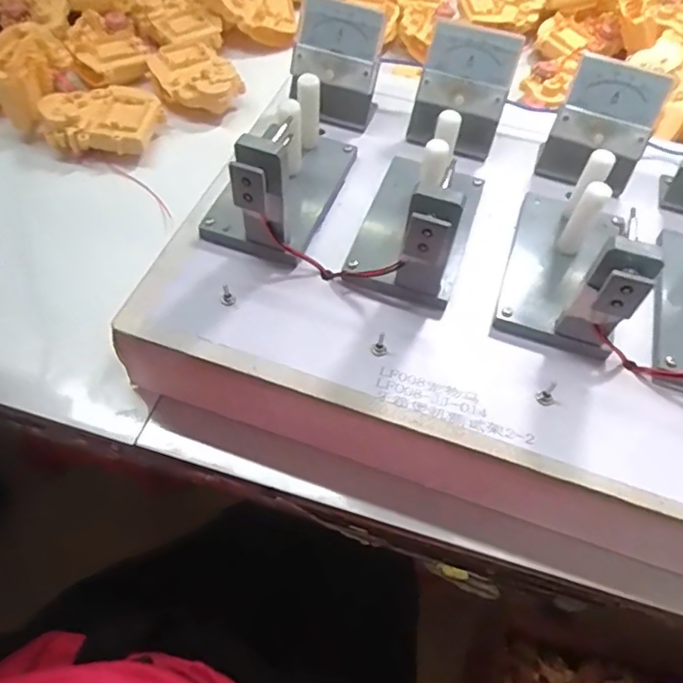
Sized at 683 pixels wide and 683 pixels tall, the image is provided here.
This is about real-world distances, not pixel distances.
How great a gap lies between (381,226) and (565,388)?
0.522 ft

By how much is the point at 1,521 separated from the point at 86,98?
2.978 feet

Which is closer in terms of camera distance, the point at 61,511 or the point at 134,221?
the point at 134,221

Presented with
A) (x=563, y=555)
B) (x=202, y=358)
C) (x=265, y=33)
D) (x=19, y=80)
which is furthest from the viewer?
(x=265, y=33)

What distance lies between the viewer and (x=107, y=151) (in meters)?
0.493

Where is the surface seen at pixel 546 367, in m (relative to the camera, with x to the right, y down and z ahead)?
(0.120, 0.015, 0.330)

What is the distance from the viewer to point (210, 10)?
0.567 m

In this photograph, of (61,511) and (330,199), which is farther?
(61,511)

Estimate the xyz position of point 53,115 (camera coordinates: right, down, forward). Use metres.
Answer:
(-0.243, -0.191, 0.475)

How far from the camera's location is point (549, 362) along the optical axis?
13.02 inches

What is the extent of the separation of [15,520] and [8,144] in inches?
33.34

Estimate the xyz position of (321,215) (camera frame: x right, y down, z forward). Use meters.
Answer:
(-0.013, -0.085, 0.380)

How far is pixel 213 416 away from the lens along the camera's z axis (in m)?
0.372

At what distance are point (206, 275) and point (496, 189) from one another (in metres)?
0.215

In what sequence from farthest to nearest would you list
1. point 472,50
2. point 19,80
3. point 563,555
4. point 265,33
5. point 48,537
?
point 48,537 > point 265,33 > point 19,80 > point 472,50 > point 563,555

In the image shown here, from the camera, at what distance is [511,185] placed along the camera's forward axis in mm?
412

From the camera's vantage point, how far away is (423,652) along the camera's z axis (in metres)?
0.915

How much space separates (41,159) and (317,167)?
264 millimetres

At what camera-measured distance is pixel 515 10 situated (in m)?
0.627

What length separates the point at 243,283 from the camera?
1.144 feet

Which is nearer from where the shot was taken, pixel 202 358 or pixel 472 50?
pixel 202 358

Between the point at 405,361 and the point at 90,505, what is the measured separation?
981 millimetres

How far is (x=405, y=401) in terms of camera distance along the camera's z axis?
1.021 ft
